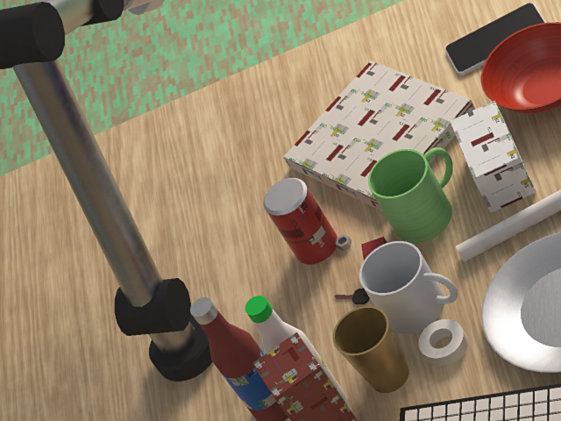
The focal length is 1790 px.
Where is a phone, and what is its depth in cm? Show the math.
Pixel: (489, 37)
Opposite edges: (451, 62), (541, 15)
Size in the image = √((541 − 451)² + (62 − 15)²) = 102 px
Real size ≈ 14.9 cm
Depth = focal length × real size ÷ size in the image = 1790 × 14.9 ÷ 102 = 261.5 cm
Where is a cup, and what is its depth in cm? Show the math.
Pixel: (372, 348)
Opposite edges: (345, 314), (406, 379)
Size in the image = √((406 − 345)² + (379 − 314)²) = 89 px
Real size ≈ 11.7 cm
Depth = focal length × real size ÷ size in the image = 1790 × 11.7 ÷ 89 = 235.3 cm
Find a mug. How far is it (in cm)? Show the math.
Pixel: (412, 193)
Opposite edges: (410, 149), (410, 242)
Size in the image = 242 − 149 = 93 px
Real size ≈ 12.9 cm
Depth = focal length × real size ÷ size in the image = 1790 × 12.9 ÷ 93 = 248.3 cm
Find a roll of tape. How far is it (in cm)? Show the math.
Pixel: (446, 352)
Opposite edges: (423, 354), (462, 330)
Size in the image = √((462 − 423)² + (354 − 330)²) = 46 px
Real size ≈ 5.9 cm
Depth = focal length × real size ÷ size in the image = 1790 × 5.9 ÷ 46 = 229.6 cm
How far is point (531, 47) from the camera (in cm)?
260.0
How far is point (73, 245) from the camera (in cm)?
277.3
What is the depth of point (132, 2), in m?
2.484
